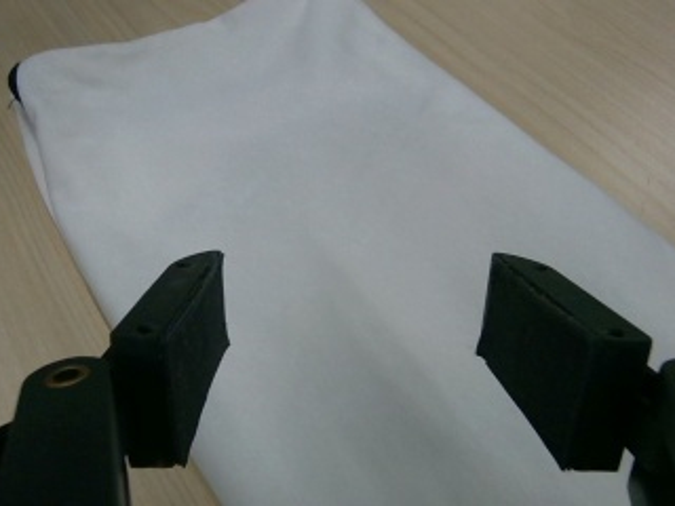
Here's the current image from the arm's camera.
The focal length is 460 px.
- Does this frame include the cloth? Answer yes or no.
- yes
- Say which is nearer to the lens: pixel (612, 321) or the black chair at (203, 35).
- I don't see a black chair.
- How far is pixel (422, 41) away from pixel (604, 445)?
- 8.6 in
